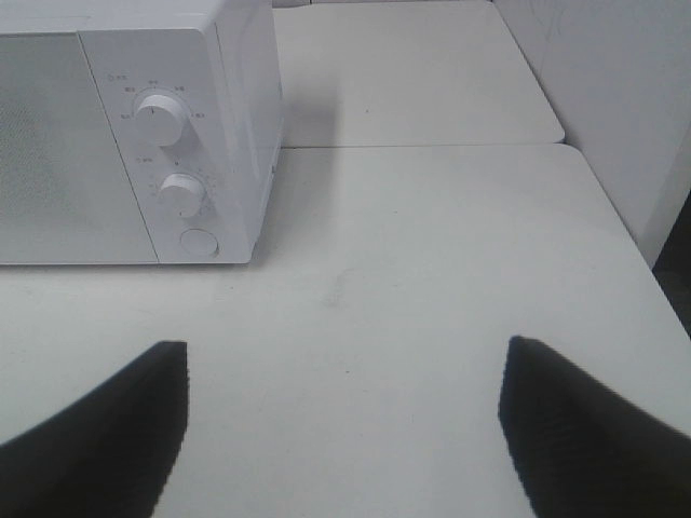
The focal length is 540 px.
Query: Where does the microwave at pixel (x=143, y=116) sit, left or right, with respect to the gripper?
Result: left
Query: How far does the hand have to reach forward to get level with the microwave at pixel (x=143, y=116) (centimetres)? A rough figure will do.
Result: 33cm
